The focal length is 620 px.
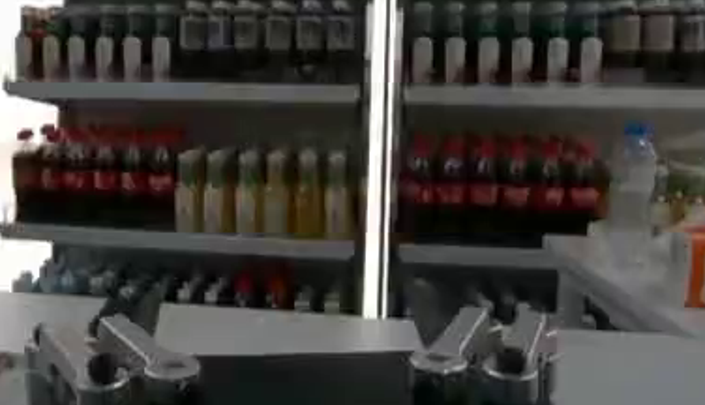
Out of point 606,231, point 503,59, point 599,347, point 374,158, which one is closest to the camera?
point 599,347

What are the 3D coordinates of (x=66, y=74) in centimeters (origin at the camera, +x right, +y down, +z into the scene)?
(-72.6, -32.5, 148.4)

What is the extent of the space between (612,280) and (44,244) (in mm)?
1892

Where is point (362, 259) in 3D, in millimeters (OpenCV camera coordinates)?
(17, 121, 1360)

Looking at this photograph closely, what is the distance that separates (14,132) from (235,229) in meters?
1.157

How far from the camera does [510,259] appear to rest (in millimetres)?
1422

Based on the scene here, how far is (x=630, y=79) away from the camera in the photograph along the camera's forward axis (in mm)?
1476

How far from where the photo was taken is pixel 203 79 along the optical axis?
1497 mm

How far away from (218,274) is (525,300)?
0.768 m

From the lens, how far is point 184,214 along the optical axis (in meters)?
1.464

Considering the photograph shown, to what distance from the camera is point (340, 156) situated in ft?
4.820

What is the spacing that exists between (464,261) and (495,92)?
0.382m

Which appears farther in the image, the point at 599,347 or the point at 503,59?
the point at 503,59

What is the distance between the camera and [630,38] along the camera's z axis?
143.2cm

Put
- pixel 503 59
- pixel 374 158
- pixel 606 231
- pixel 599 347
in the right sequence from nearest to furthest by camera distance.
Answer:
pixel 599 347 → pixel 606 231 → pixel 374 158 → pixel 503 59

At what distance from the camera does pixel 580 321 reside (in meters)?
1.264

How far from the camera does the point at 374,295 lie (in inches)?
53.36

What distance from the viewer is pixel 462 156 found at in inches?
57.63

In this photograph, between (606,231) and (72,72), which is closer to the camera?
(606,231)

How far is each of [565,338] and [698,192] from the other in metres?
0.925

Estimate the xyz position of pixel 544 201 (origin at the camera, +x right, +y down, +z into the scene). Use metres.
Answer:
(0.416, -0.004, 1.434)

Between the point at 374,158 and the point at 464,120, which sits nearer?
the point at 374,158

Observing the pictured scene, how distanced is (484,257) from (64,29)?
1153 millimetres
